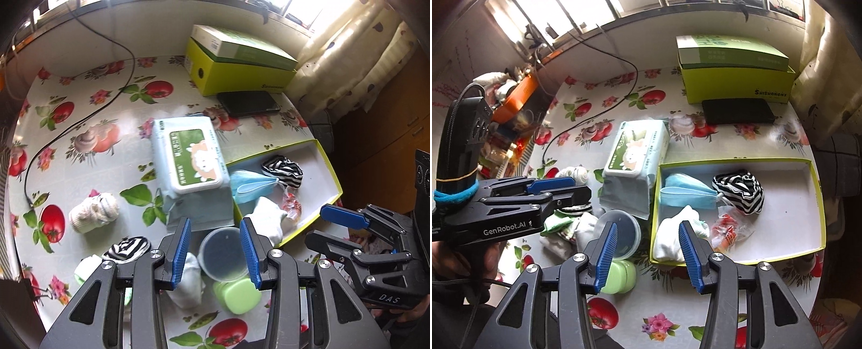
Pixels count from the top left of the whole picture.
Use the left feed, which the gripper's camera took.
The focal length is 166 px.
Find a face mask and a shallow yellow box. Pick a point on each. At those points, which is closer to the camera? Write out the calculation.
Face mask: pixel (250, 184), depth ≈ 25.5 cm
Shallow yellow box: pixel (332, 171), depth ≈ 33.2 cm
Comparison: 25.5 < 33.2
Answer: face mask
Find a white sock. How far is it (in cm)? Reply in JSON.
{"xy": [188, 282], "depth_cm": 17.2}
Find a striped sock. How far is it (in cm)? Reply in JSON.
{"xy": [128, 248], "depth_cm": 17.7}
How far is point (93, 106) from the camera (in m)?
0.265
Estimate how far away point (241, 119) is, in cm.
34.6
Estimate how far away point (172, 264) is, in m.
0.074
